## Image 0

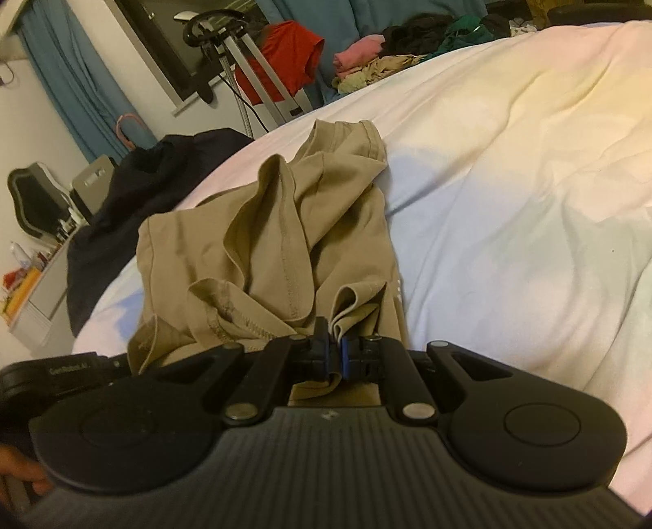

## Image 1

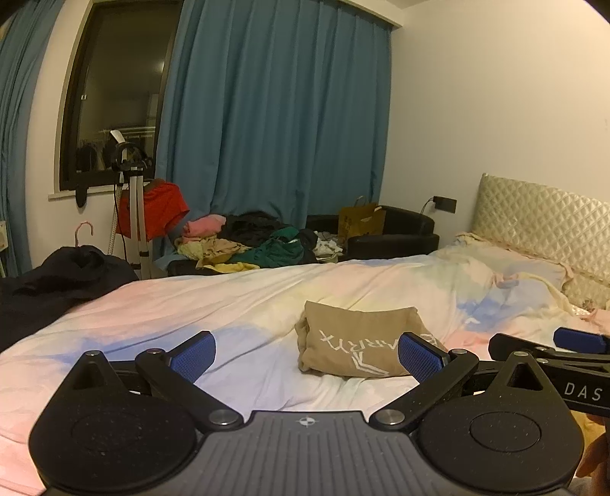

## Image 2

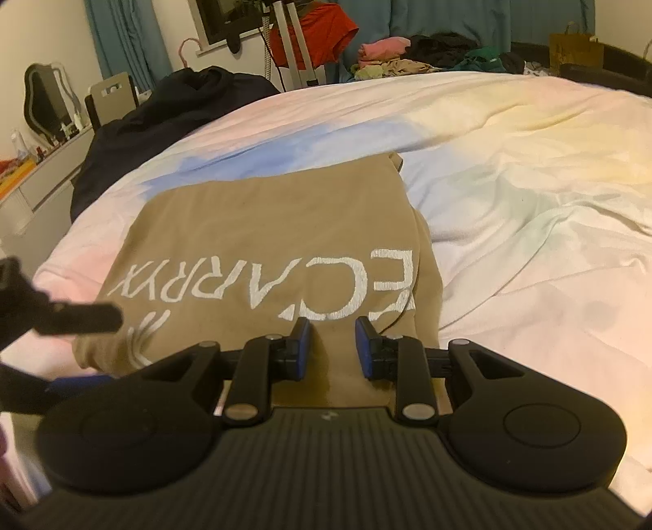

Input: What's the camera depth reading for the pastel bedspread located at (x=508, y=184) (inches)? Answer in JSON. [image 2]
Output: {"estimate_in": 10.3}
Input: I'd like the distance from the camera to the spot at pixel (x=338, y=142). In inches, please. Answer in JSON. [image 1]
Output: {"estimate_in": 74.0}
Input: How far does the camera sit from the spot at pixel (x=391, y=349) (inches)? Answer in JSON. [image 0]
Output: {"estimate_in": 3.5}
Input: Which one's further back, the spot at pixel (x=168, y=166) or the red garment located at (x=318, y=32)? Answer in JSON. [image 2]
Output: {"estimate": "red garment located at (x=318, y=32)"}
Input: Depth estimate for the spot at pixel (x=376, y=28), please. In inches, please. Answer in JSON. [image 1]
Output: {"estimate_in": 65.3}
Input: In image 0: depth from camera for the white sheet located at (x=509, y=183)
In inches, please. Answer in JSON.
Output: {"estimate_in": 7.3}
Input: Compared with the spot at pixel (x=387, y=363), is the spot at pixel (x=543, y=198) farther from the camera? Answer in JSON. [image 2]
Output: {"estimate": true}
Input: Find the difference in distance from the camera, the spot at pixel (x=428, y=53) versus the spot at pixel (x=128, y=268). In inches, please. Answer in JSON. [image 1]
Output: {"estimate_in": 31.7}
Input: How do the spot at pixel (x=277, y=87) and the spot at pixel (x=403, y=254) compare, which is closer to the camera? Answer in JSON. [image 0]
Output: {"estimate": "spot at pixel (x=403, y=254)"}
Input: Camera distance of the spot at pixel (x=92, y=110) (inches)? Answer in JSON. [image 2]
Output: {"estimate_in": 34.8}
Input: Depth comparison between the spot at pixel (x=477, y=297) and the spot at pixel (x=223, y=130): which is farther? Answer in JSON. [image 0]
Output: {"estimate": "spot at pixel (x=223, y=130)"}
